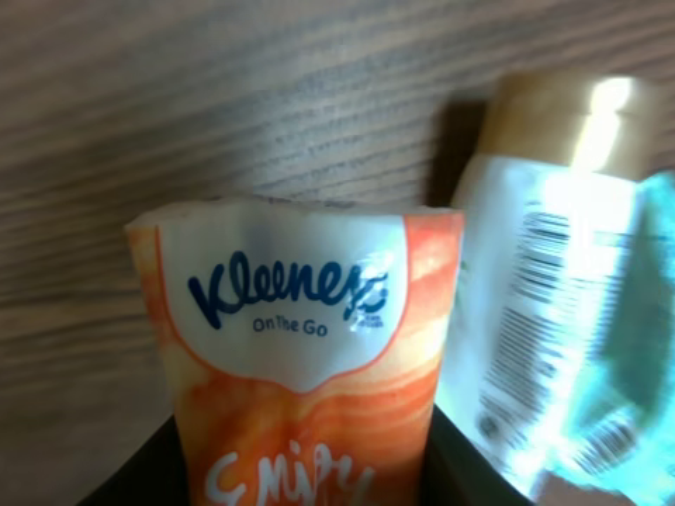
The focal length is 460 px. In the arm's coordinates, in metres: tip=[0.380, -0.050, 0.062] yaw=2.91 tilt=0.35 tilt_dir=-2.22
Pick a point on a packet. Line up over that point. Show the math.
Packet: at (300, 293)
Spot straight below the gripper: (269, 321)
Offset right in the picture ≈ -0.004 m
Offset up in the picture ≈ 0.033 m
Picture right, in the arm's axes = (cos(yaw), sin(yaw)) = (cos(2.91), sin(2.91)) = (-0.973, 0.230)
Picture up, in the arm's axes = (-sin(yaw), cos(yaw)) = (-0.230, -0.973)
Move = offset right · picture right + offset up · picture up = -0.004 · (-0.973, 0.230) + 0.033 · (-0.230, -0.973) = (-0.004, -0.033) m
New position = tip + move = (0.380, -0.050) + (-0.004, -0.033) = (0.376, -0.083) m
Distance to move = √((-0.004)² + (-0.033)²) = 0.033 m
Lined up before moving (within 0.02 m)? 0.033 ≥ 0.02, so no
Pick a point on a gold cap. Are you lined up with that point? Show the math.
Gold cap: at (571, 118)
Spot straight below the gripper: (269, 321)
Offset right in the picture ≈ 0.079 m
Offset up in the picture ≈ 0.067 m
Picture right, in the arm's axes = (cos(yaw), sin(yaw)) = (cos(2.91), sin(2.91)) = (-0.973, 0.230)
Picture up, in the arm's axes = (-sin(yaw), cos(yaw)) = (-0.230, -0.973)
Move = offset right · picture right + offset up · picture up = 0.079 · (-0.973, 0.230) + 0.067 · (-0.230, -0.973) = (-0.092, -0.047) m
New position = tip + move = (0.380, -0.050) + (-0.092, -0.047) = (0.288, -0.097) m
Distance to move = √((-0.092)² + (-0.047)²) = 0.103 m
Lined up (within 0.02 m)? 0.103 ≥ 0.02, so no
